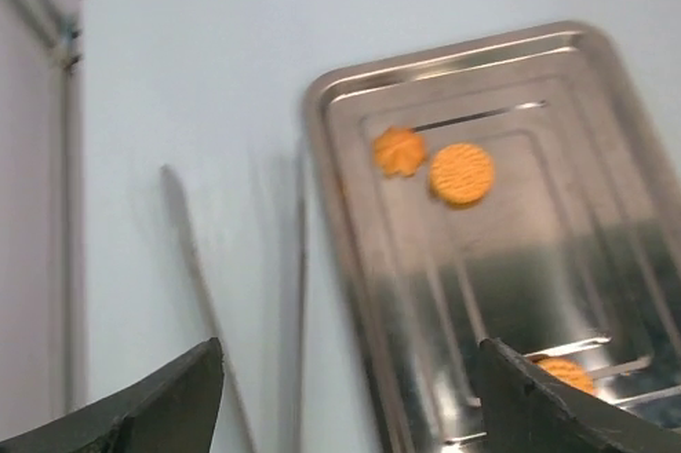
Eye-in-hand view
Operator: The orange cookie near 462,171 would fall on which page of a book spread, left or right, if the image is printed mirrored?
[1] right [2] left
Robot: 2
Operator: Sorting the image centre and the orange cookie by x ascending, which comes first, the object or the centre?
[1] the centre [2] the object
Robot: 1
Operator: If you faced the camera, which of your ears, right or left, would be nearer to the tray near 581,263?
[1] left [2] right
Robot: 1
